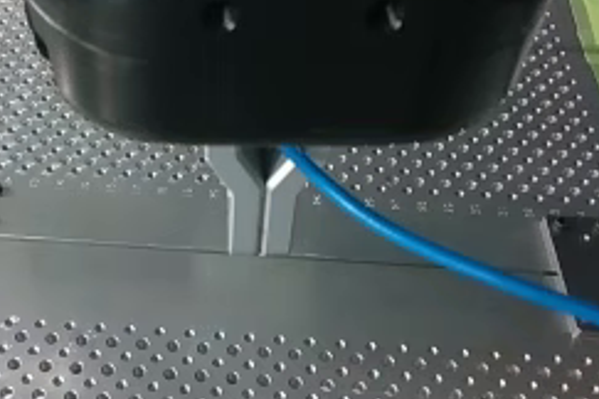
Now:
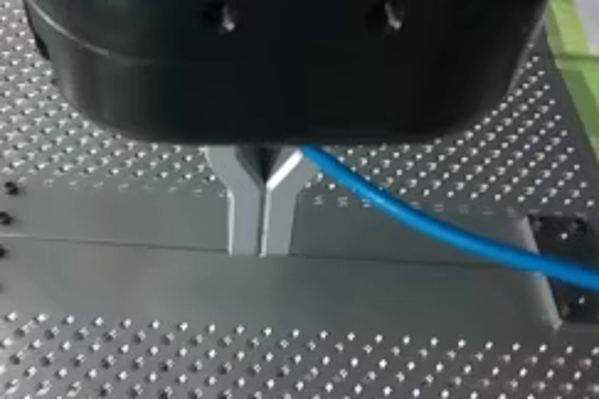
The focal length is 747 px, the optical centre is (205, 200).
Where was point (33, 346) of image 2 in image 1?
[2, 349]
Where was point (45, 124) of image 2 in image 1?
[37, 124]
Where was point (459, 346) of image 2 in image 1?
[463, 355]
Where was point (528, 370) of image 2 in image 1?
[539, 383]
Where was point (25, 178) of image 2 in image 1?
[11, 178]
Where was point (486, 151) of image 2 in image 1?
[504, 149]
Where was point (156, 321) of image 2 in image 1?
[135, 325]
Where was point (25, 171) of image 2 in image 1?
[13, 171]
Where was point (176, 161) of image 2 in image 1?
[168, 160]
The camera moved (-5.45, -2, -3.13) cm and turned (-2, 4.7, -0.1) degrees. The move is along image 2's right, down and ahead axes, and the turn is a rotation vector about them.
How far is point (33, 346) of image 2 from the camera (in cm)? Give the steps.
In image 1: (2, 349)
Lens distortion: small
With the camera's turn undone = (2, 349) rotated by (2, -4.7, 0.1) degrees = (-64, 325)
Disparity in x = -64 − 33 = -97 px
Pixels from centre = -64 − 205 = -269 px
Depth = (focal length × move right − pixels from centre × move ahead) ÷ disparity = (747 × (-5.45) − (-269) × (-3.13)) ÷ (-97) = (-4071.15 − 841.97) ÷ (-97) = -4913.12 ÷ (-97) = 50.7 cm
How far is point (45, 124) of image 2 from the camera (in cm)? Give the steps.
In image 1: (37, 124)
Lens distortion: small
With the camera's turn undone = (37, 124) rotated by (2, -4.7, 0.1) degrees = (-29, 95)
Disparity in x = -29 − 45 = -74 px
Pixels from centre = -29 − 205 = -234 px
Depth = (focal length × move right − pixels from centre × move ahead) ÷ disparity = (747 × (-5.45) − (-234) × (-3.13)) ÷ (-74) = (-4071.15 − 732.42) ÷ (-74) = -4803.57 ÷ (-74) = 64.9 cm
